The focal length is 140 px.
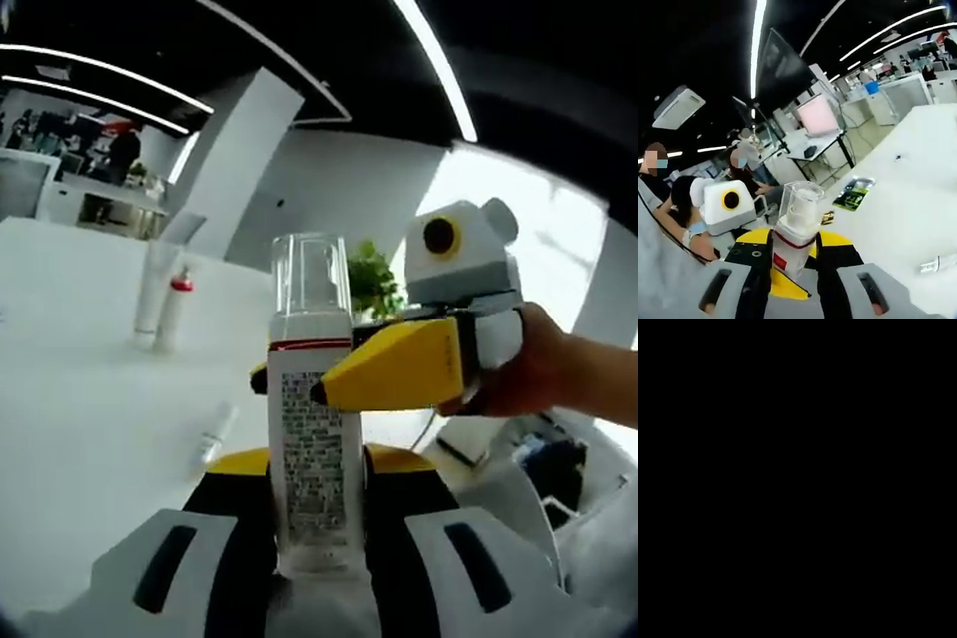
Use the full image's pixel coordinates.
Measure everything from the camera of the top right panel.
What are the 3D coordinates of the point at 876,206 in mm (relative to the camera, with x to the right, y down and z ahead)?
(231, 133, 348)

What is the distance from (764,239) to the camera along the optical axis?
81 millimetres

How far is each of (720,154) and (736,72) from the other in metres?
3.21

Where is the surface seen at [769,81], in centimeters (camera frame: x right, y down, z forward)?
(-19.1, -55.4, 88.0)

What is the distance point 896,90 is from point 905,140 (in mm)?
642

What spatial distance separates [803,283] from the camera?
24.6 centimetres

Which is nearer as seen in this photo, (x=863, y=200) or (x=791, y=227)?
(x=791, y=227)

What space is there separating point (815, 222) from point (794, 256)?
3.4cm

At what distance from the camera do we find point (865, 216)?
0.34 m

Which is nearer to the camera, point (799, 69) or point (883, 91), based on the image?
point (799, 69)

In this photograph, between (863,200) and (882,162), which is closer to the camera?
(863,200)

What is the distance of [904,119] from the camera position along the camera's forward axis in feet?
2.29

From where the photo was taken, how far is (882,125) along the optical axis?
8.799 feet

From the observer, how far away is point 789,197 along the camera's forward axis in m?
0.10

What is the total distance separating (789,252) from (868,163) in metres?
0.58

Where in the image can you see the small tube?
(944, 259)

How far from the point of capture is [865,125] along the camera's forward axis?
10.978ft

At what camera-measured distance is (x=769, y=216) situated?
168.3 cm
